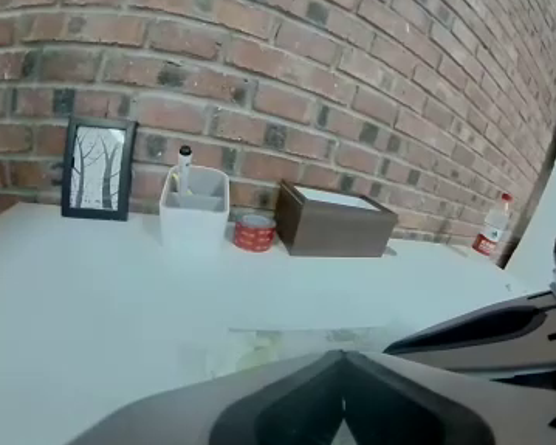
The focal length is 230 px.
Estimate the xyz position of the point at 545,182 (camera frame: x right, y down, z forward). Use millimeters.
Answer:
(1452, -265, 759)

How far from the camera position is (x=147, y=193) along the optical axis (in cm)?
39.7

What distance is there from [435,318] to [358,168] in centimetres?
33.7

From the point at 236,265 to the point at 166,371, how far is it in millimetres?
168

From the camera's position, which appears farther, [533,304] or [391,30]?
[391,30]

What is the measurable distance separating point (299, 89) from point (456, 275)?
0.514m

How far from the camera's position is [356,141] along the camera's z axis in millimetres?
450

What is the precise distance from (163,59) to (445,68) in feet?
1.908

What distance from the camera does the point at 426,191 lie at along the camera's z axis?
0.551 meters

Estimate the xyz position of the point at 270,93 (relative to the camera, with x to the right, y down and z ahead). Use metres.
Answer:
(-0.020, -0.217, 0.379)

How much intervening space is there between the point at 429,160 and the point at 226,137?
48.6cm

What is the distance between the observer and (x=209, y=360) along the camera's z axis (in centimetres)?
18.4

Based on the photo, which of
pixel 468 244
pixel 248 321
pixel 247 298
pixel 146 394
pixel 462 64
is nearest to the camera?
pixel 146 394

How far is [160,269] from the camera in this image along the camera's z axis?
28.2 cm

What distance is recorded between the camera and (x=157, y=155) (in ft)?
1.239

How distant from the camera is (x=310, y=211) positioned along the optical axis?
1.133 feet

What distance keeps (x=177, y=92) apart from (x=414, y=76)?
464 millimetres

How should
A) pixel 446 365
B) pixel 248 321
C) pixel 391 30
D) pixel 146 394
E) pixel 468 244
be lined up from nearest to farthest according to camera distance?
pixel 446 365 → pixel 146 394 → pixel 248 321 → pixel 391 30 → pixel 468 244

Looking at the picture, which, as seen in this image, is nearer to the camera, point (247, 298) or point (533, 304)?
point (533, 304)

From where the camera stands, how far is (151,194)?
398 mm

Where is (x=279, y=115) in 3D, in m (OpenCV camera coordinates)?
(-0.003, -0.186, 0.398)

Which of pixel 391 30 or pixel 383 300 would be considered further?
pixel 391 30

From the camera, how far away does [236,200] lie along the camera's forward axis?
1.455ft
